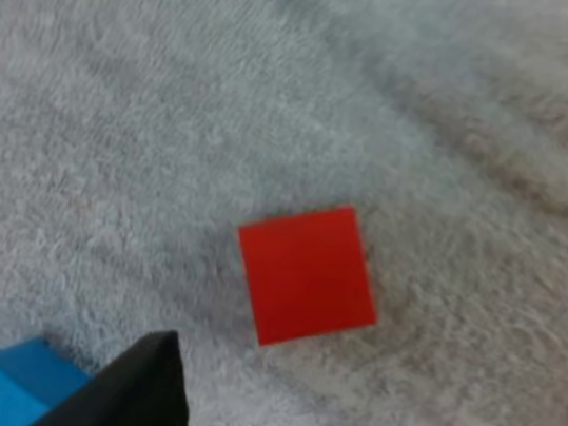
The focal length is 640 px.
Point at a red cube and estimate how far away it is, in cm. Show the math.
Position in the image: (307, 276)
Edge pixels: (295, 215), (318, 334)
Size in pixels = √((318 − 295)² + (334 − 215)²) = 121 px
True size ≈ 3.9 cm
Depth = focal length × true size / size in pixels = 640 × 3.9 / 121 = 20.6 cm
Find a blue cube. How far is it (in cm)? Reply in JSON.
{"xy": [32, 385], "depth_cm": 20.6}
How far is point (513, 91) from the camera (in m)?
0.249
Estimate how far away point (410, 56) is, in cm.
24.8
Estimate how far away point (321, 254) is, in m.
0.206
